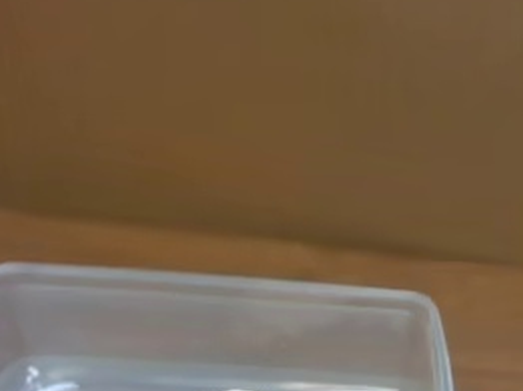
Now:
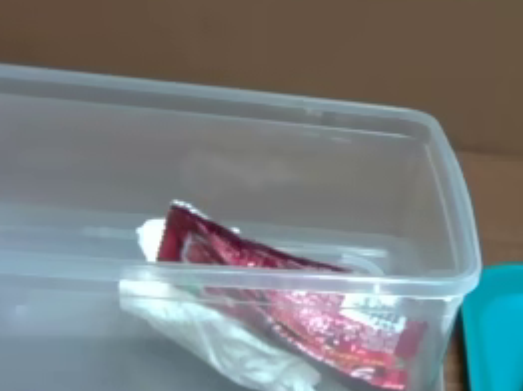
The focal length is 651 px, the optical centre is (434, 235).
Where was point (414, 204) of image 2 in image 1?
[418, 368]
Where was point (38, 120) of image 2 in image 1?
[120, 303]
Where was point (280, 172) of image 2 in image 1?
[310, 337]
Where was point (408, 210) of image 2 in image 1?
[414, 368]
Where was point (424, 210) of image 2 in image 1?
[425, 384]
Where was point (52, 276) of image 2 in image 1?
out of view
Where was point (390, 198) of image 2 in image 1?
[400, 356]
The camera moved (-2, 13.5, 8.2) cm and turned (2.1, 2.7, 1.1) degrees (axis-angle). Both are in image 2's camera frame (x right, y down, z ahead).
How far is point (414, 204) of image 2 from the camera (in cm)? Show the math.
In image 1: (418, 368)
Lens distortion: small
Corrected for the turn = (418, 368) rotated by (-2.1, -2.7, -1.1) degrees = (390, 394)
Shift in y = 394 - 204 = 190 px
Pixels from centre = 394 - 235 = 159 px
Depth = (focal length * move down - pixels from centre * move ahead) / shift = (651 * 13.5 - 159 * 8.2) / 190 = (8788.5 - 1303.8) / 190 = 7484.7 / 190 = 39.4 cm
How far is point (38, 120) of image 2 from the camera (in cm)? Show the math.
In image 1: (120, 303)
Lens distortion: small
Corrected for the turn = (120, 303) rotated by (-2.1, -2.7, -1.1) degrees = (81, 336)
Shift in y = 336 - 120 = 216 px
Pixels from centre = 336 - 235 = 101 px
Depth = (focal length * move down - pixels from centre * move ahead) / shift = (651 * 13.5 - 101 * 8.2) / 216 = (8788.5 - 828.2) / 216 = 7960.3 / 216 = 36.9 cm
